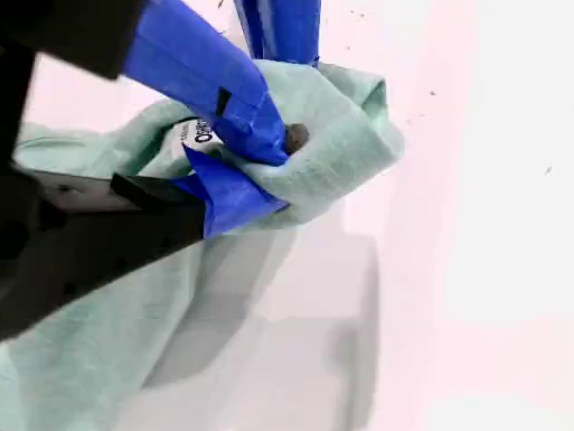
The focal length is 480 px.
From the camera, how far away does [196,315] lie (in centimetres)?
18.2

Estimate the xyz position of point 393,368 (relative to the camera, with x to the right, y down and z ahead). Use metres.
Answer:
(0.036, 0.056, 0.161)

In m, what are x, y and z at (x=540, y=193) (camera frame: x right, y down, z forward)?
(0.098, -0.009, 0.179)

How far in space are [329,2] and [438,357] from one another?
0.668 ft

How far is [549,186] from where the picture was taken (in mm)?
180

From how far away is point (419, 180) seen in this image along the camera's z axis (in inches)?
7.56

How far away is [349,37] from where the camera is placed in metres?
0.239

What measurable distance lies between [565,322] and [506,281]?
2.2cm

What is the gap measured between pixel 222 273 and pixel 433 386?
3.43 inches

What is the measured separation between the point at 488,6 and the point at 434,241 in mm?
145

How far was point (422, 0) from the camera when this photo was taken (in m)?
0.244

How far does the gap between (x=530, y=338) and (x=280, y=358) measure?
84mm

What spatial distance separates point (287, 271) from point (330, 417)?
0.056m

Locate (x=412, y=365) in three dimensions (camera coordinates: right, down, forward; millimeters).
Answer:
(42, 55, 160)

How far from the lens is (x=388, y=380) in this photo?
0.160 metres

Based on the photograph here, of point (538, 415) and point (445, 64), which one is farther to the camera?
point (445, 64)

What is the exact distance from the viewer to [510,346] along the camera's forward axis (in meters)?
0.155

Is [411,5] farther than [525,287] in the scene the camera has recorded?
Yes

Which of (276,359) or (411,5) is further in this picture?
(411,5)

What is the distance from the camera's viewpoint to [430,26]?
234 millimetres

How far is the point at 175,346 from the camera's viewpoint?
178 mm
